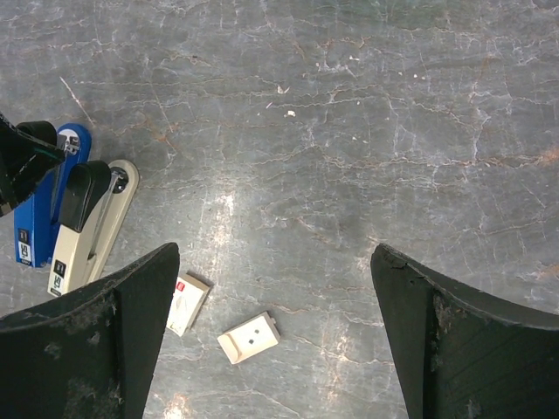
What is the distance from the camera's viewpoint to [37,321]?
2.77 inches

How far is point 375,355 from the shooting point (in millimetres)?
324

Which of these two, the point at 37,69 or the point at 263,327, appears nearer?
the point at 263,327

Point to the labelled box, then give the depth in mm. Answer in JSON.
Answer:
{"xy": [186, 304], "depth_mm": 334}

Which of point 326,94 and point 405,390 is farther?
point 326,94

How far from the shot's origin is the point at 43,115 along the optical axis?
371mm

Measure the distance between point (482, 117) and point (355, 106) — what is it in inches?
4.39

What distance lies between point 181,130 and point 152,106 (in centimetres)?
4.1

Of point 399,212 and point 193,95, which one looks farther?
point 193,95

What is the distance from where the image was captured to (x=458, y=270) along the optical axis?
0.310 m

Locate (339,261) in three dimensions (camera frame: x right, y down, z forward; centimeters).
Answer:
(5.8, 4.8, 32.6)

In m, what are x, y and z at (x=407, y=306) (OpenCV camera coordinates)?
(0.042, 0.031, 0.110)

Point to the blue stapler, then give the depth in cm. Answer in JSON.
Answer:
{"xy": [33, 221], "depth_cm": 32.0}

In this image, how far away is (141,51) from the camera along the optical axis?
0.351 meters

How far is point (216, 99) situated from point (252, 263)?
0.546ft

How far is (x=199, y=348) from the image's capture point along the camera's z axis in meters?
0.352

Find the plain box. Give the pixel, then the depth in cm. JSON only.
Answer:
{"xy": [249, 338], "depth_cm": 33.5}

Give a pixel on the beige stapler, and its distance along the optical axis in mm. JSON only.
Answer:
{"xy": [87, 229], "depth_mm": 322}

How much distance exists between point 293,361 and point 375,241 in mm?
143

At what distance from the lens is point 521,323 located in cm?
6.4

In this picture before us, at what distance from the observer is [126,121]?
0.356 m
